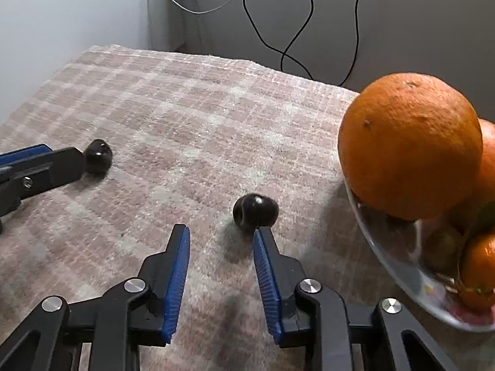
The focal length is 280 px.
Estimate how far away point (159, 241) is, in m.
0.150
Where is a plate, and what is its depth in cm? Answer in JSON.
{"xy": [396, 241], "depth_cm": 11.5}
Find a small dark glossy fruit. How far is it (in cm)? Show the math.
Position in the image: (252, 212)
Edges: (233, 218), (277, 204)
Span in pixels = sqrt((277 - 233)^2 + (218 - 204)^2) = 46 px
True span ≈ 2.4 cm
Distance from the camera = focal length * true span / span in pixels = 280 * 2.4 / 46 = 14.6 cm
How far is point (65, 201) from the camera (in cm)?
17.2
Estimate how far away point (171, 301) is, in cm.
7.2
